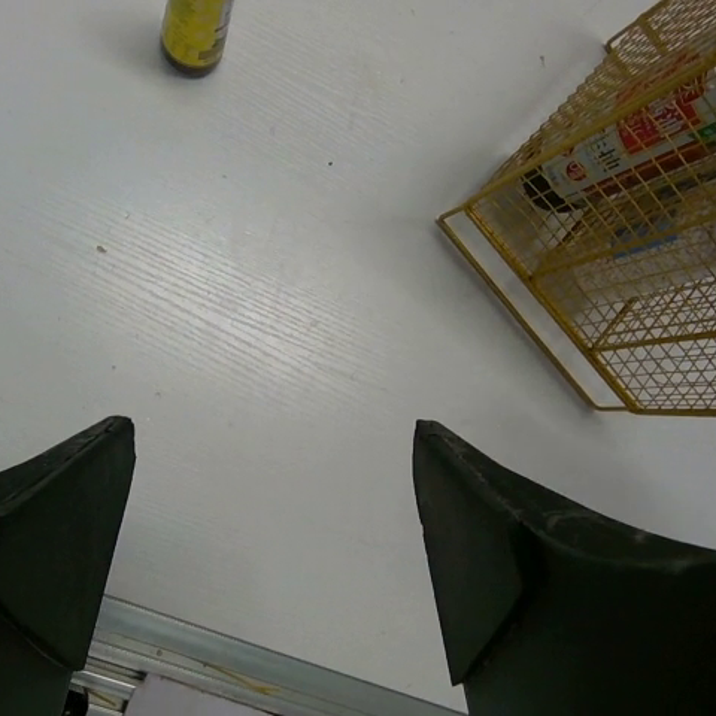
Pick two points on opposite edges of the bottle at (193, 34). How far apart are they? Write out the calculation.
Physical span: about 4.0 cm
Opposite edges: (163, 29), (225, 41)
Apparent span = sqrt((225 - 163)^2 + (41 - 29)^2) = 63 px
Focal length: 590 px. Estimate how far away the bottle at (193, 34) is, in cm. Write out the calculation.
Depth = focal length * physical span / apparent span = 590 * 4.0 / 63 = 37.5 cm
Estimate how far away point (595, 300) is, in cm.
45.8
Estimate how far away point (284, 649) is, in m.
0.413
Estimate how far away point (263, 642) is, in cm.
40.9
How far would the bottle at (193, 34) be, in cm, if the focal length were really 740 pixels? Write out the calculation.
Depth = focal length * physical span / apparent span = 740 * 4.0 / 63 = 47.0 cm
